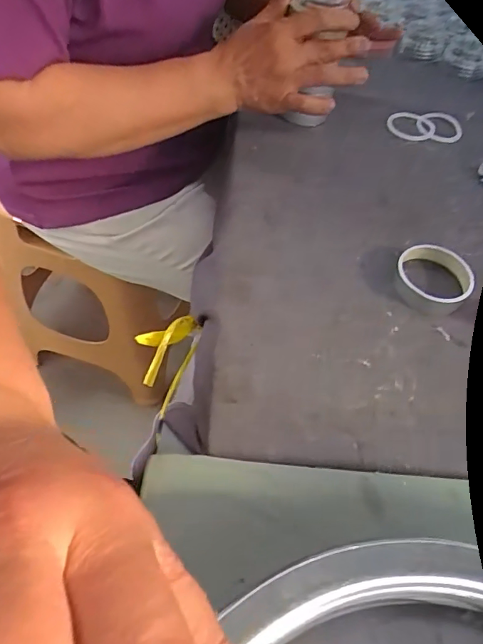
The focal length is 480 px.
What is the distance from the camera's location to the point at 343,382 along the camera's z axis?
1.151 feet

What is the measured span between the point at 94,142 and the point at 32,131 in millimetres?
56

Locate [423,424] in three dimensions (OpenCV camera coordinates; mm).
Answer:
(128, 72, 335)

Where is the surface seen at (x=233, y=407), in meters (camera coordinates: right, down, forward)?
(-0.006, 0.060, 0.338)

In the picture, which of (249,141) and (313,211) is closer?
(313,211)

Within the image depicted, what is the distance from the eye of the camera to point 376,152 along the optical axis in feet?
1.662

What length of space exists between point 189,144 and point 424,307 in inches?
14.05

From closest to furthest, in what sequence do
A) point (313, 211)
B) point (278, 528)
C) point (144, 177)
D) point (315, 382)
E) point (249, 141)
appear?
point (278, 528), point (315, 382), point (313, 211), point (249, 141), point (144, 177)

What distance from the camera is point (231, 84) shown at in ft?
1.486

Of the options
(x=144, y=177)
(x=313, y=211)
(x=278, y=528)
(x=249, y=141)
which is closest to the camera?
(x=278, y=528)

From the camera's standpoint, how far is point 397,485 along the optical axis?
1.032 ft

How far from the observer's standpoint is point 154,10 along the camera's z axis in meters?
0.532

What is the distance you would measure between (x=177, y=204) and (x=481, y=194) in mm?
349

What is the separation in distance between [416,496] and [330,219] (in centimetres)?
25.2

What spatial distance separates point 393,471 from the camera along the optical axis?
319 mm

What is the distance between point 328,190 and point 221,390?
242 mm

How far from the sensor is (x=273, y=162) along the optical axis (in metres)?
0.483

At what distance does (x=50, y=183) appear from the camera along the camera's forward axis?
0.589 metres

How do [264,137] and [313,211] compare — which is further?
[264,137]

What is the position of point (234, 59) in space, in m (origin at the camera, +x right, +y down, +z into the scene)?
(-0.007, -0.246, 0.447)

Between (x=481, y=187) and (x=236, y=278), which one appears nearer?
(x=236, y=278)

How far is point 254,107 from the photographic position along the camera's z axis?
1.535 ft

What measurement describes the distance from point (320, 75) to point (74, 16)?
23.2 centimetres
